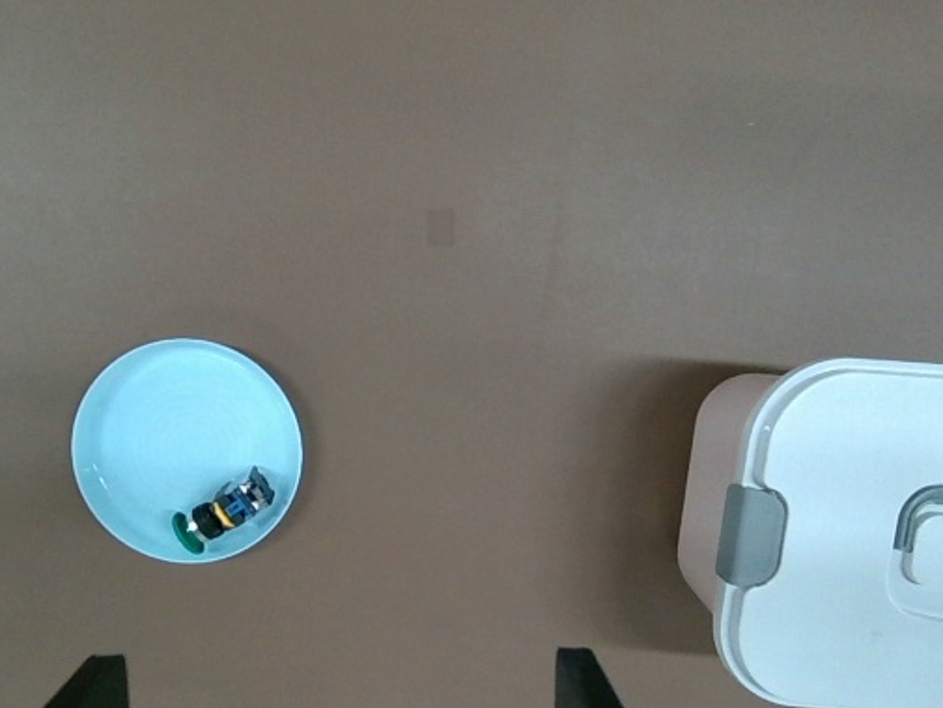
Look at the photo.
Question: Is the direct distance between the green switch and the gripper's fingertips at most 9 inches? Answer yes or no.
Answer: no

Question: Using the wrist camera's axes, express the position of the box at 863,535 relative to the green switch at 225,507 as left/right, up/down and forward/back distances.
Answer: right: 17.0 inches, then down: 0.0 inches, then back: 4.5 inches

